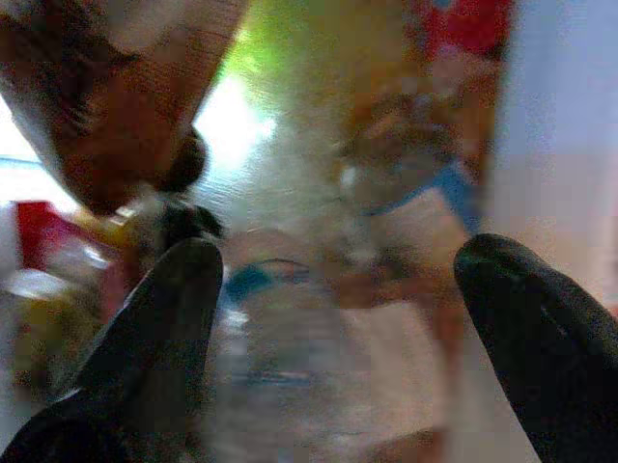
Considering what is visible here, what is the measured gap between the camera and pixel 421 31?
25.0 centimetres

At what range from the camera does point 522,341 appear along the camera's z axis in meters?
0.075

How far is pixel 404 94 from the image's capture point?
0.846 ft

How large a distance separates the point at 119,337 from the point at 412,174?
0.218 m

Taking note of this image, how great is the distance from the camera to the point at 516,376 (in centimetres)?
7.7

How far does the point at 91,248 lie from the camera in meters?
0.319

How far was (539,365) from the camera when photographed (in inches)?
2.78

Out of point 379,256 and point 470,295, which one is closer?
point 470,295

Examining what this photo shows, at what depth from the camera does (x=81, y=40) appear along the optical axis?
21.0 cm

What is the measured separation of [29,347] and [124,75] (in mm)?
264

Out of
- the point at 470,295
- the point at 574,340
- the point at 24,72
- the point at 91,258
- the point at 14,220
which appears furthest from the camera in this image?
the point at 14,220

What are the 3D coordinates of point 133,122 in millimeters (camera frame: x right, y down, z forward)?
(-112, -67, 244)

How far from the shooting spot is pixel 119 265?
0.294 meters

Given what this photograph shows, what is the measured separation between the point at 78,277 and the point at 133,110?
15.9cm

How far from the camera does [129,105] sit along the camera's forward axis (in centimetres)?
23.5

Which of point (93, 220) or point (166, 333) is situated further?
point (93, 220)

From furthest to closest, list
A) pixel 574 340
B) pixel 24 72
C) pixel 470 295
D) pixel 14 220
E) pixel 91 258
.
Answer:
pixel 14 220, pixel 91 258, pixel 24 72, pixel 470 295, pixel 574 340

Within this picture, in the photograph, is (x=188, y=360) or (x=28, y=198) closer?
(x=188, y=360)

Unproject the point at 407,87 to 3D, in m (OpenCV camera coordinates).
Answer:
(0.061, -0.092, 0.257)

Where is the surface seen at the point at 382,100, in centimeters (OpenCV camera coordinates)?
(4.6, -8.6, 26.5)

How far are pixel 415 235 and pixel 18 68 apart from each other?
0.858 feet

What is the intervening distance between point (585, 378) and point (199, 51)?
24.4 centimetres

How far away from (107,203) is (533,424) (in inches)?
11.35
